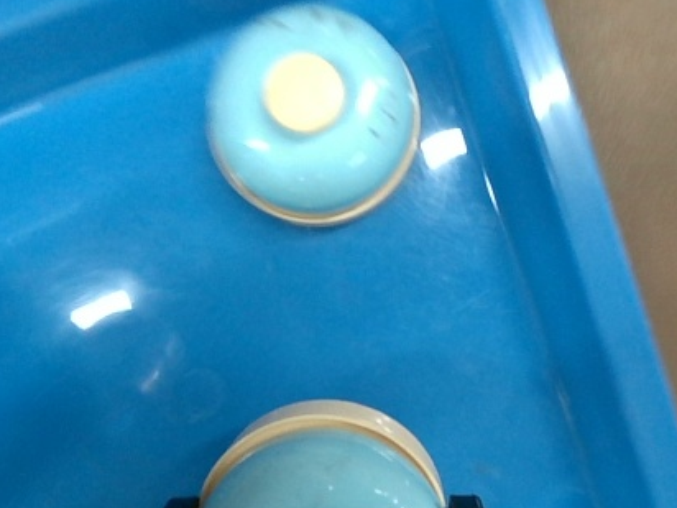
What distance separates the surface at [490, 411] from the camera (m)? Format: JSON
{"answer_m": 0.208}
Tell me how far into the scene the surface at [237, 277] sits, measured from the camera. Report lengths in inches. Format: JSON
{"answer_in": 8.4}
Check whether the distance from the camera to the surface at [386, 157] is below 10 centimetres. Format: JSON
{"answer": false}
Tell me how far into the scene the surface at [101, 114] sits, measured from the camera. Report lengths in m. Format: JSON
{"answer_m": 0.216}
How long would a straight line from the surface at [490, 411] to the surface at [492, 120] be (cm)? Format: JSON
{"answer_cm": 9.4}
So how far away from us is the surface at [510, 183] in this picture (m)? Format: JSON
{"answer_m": 0.200}
